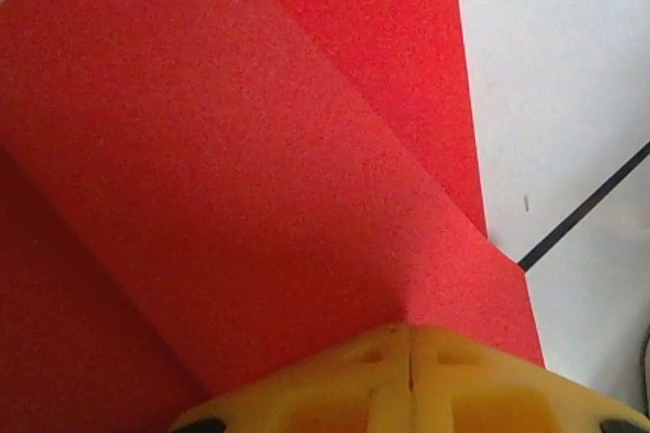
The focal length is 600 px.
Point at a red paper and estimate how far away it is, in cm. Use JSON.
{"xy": [219, 164], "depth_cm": 6.8}
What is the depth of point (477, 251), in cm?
10.5
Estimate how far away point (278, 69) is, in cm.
7.2
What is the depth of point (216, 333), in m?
0.069
